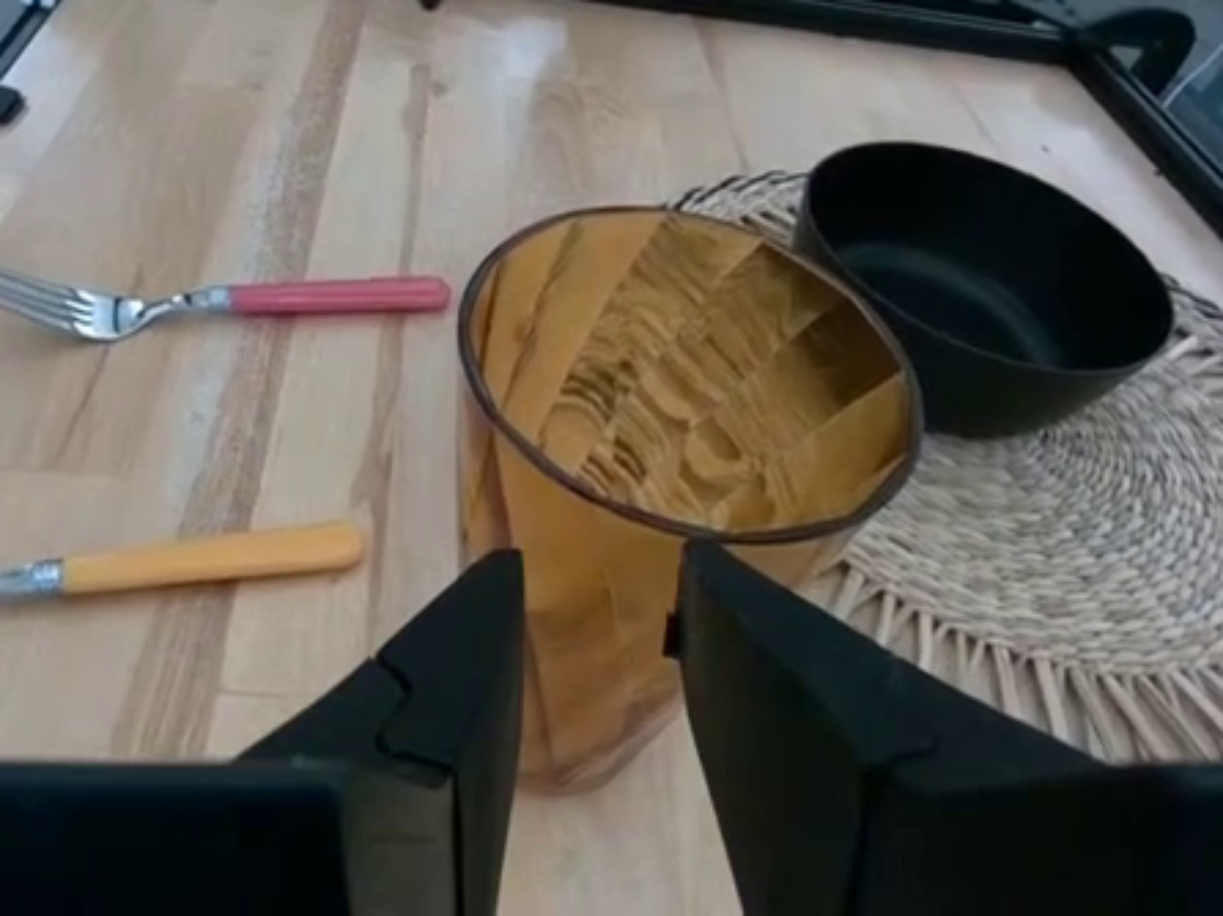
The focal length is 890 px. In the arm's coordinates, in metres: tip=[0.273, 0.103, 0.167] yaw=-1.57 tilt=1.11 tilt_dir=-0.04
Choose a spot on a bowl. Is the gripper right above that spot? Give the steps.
Bowl: pixel (1015, 289)
Where the gripper would land: below the image
Error right in the image ≈ 0.255 m
Error up in the image ≈ 0.286 m
Image right, in the arm's axes = (cos(yaw), sin(yaw)) = (cos(-1.57), sin(-1.57)) = (0.001, -1.000)
Image up, in the arm's axes = (-sin(yaw), cos(yaw)) = (1.000, 0.001)
Move = error right × image right + error up × image up = 0.255 × (0.001, -1.000) + 0.286 × (1.000, 0.001) = (0.286, -0.255) m
New position = tip + move = (0.273, 0.103) + (0.286, -0.255) = (0.559, -0.152) m
Distance to move = √(0.286² + (-0.255)²) = 0.383 m
Lined up (within 0.02 m)? 0.383 ≥ 0.02, so no
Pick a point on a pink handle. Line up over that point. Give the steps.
Pink handle: pixel (401, 294)
Where the gripper would land: below the image
Error right in the image ≈ -0.044 m
Error up in the image ≈ 0.250 m
Image right, in the arm's axes = (cos(yaw), sin(yaw)) = (cos(-1.57), sin(-1.57)) = (0.001, -1.000)
Image up, in the arm's axes = (-sin(yaw), cos(yaw)) = (1.000, 0.001)
Move = error right × image right + error up × image up = -0.044 × (0.001, -1.000) + 0.250 × (1.000, 0.001) = (0.250, 0.044) m
New position = tip + move = (0.273, 0.103) + (0.250, 0.044) = (0.523, 0.147) m
Distance to move = √(0.250² + 0.044²) = 0.254 m
Already lined up (within 0.02 m)? 0.254 ≥ 0.02, so no
